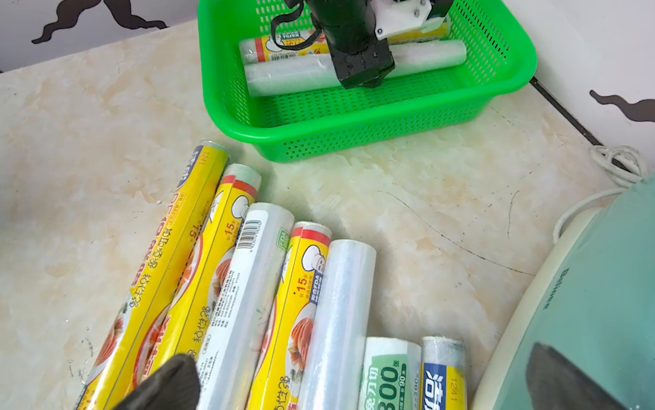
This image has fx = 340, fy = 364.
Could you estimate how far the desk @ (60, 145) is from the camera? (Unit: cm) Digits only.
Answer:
44.7
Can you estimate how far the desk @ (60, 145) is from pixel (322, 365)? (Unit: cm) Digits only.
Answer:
40.3
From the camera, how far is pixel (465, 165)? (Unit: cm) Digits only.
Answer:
41.1
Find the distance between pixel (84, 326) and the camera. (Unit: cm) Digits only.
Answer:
35.5
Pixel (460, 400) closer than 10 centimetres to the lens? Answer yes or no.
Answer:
no
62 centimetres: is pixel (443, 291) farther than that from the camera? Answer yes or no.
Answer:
no
